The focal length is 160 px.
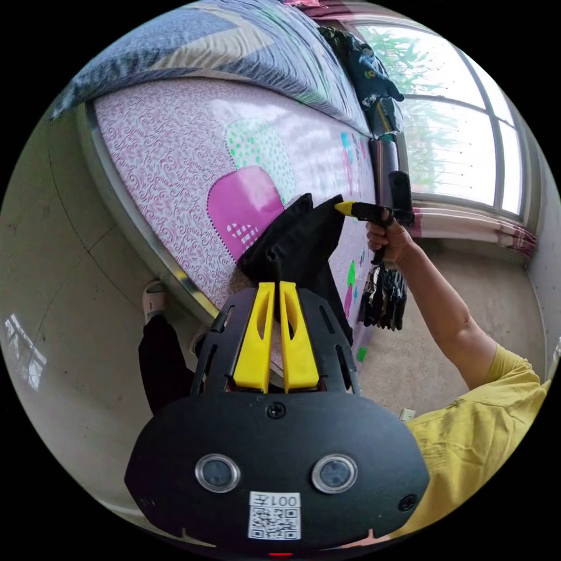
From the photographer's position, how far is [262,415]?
0.046 m

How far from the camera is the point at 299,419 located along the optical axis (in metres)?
0.045
